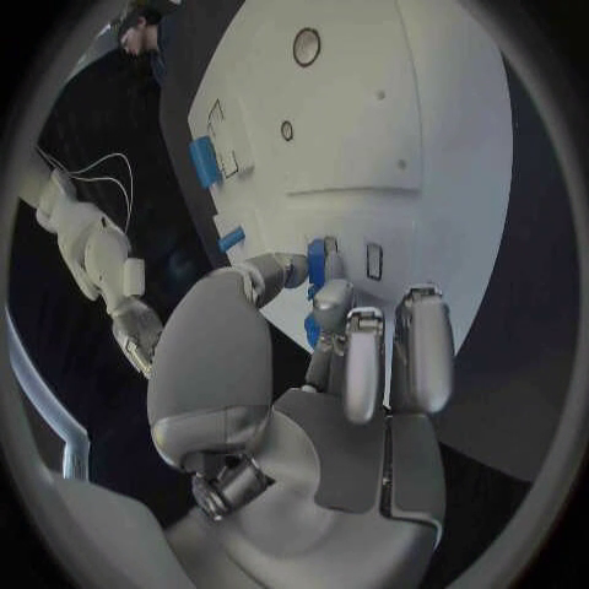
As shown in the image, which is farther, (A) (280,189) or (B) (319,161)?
(A) (280,189)

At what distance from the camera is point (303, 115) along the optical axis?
0.316 feet

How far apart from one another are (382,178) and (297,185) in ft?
0.250

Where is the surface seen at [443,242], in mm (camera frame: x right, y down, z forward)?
(88, -27, 79)

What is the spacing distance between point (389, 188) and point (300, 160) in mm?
74

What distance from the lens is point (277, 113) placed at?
0.107 meters

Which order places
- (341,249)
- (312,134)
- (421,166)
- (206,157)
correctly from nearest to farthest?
(421,166), (312,134), (341,249), (206,157)

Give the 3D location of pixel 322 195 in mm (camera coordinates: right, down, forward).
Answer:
(18, -66, 128)

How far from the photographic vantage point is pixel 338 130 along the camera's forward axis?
0.290ft

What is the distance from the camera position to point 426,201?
7.6cm

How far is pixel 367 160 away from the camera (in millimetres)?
88

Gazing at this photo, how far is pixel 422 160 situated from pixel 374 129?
0.031m

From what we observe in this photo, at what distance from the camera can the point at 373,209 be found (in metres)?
0.104

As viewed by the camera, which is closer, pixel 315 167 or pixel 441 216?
pixel 441 216

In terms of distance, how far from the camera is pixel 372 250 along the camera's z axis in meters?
0.121

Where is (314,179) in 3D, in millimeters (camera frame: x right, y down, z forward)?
(12, -75, 123)

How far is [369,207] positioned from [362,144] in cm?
3.5

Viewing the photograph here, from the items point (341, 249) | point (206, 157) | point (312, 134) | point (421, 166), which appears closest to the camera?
point (421, 166)

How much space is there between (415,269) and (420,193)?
0.143ft

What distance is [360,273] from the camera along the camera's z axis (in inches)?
5.50

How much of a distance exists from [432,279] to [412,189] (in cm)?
5.1

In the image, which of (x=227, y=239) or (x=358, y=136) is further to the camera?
(x=227, y=239)

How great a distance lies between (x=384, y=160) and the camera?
80 mm
